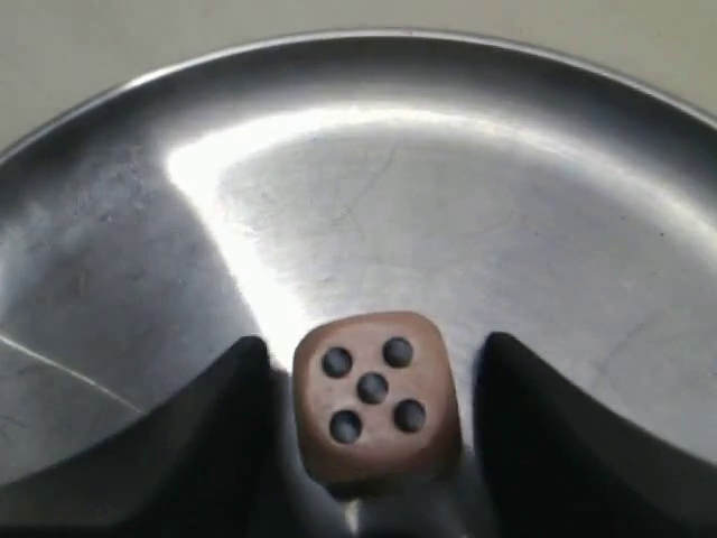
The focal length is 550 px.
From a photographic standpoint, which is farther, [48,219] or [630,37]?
[630,37]

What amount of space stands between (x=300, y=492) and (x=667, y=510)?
7.8cm

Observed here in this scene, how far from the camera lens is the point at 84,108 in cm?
13.3

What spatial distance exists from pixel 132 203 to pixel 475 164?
0.289 ft

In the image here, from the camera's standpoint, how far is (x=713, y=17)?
6.97 inches

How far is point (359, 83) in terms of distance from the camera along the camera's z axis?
15.2 centimetres

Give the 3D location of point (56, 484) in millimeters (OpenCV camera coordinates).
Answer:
(-33, 26, 61)

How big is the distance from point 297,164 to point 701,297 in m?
0.105

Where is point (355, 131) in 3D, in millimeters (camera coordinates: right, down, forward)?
(0, -32, 153)

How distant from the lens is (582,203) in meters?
0.139

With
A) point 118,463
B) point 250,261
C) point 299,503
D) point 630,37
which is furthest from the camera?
point 630,37

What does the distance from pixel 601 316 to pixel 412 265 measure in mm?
45

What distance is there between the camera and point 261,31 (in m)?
0.167

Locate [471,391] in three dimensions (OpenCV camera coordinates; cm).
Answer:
(2.5, 3.2, 12.2)

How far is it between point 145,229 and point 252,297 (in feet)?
0.106

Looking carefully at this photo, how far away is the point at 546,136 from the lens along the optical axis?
0.488 ft

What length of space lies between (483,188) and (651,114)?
44 millimetres

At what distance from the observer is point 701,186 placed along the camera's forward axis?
0.139m

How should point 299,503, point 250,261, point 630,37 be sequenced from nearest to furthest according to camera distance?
point 299,503 < point 250,261 < point 630,37

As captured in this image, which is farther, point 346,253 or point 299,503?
point 346,253

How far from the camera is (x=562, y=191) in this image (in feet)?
0.462

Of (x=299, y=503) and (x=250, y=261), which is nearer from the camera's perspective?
(x=299, y=503)

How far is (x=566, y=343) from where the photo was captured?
12.6 cm
